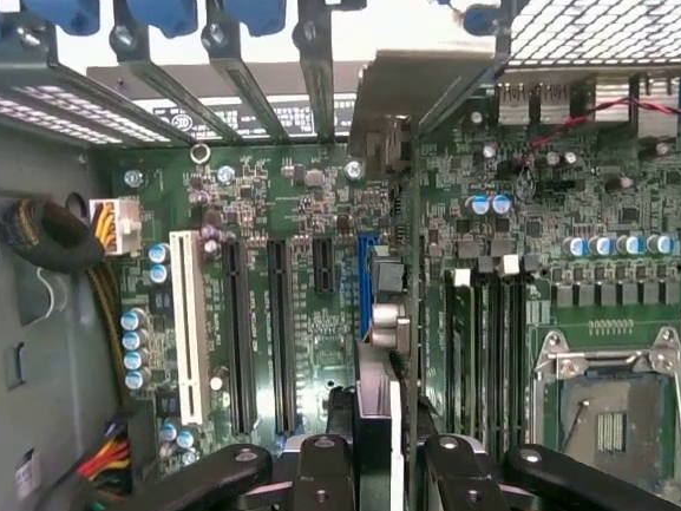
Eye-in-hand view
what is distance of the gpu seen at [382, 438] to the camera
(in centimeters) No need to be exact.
11
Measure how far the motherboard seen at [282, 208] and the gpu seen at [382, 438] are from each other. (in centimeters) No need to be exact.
13
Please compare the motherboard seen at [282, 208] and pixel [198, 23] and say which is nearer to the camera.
pixel [198, 23]
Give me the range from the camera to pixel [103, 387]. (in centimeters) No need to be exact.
21
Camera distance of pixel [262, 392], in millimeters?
217
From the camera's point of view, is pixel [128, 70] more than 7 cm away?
yes
